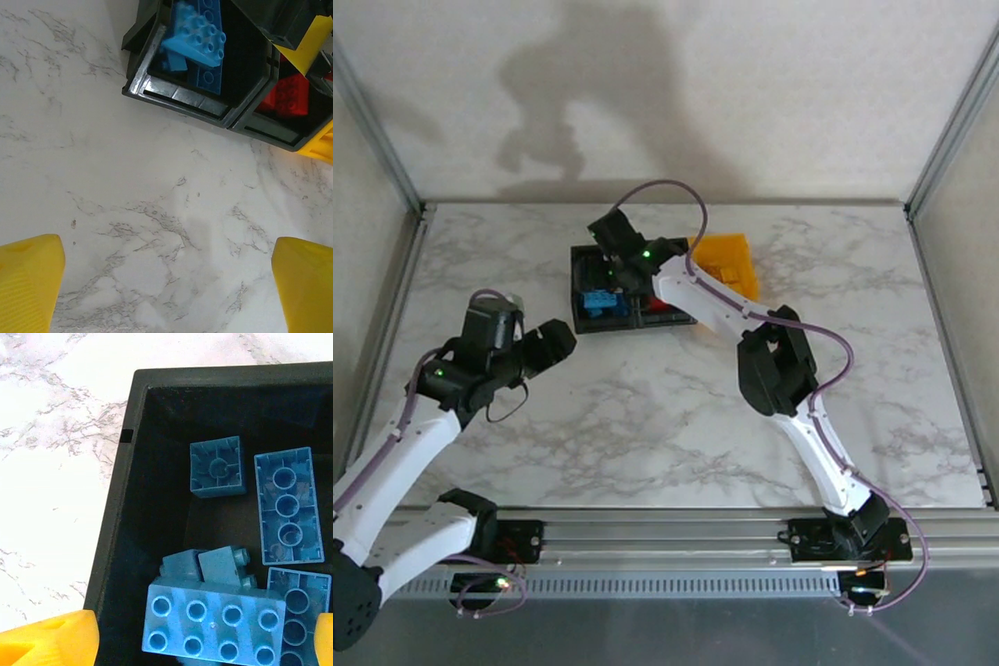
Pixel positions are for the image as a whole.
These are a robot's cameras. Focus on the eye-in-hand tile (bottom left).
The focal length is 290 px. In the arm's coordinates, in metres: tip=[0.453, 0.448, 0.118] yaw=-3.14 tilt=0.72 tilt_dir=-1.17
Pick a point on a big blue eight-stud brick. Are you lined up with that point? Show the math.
Big blue eight-stud brick: pixel (212, 627)
Going straight down, the gripper lands at: (236, 614)
Gap right in the picture: about -0.011 m
Gap up in the picture: about -0.007 m
Picture right, in the arm's axes = (cos(yaw), sin(yaw)) = (cos(-3.14), sin(-3.14)) = (-1.000, -0.002)
Picture up, in the arm's axes = (-sin(yaw), cos(yaw)) = (0.002, -1.000)
Move = gap right * picture right + gap up * picture up = -0.011 * (-1.000, -0.002) + (-0.007) * (0.002, -1.000) = (0.011, 0.007) m
Goal = tip + move = (0.453, 0.448) + (0.011, 0.007) = (0.464, 0.455) m
Length of the move = sqrt(0.011^2 + 0.007^2) = 0.013 m
Lined up (within 0.02 m)? 0.013 < 0.02, so yes
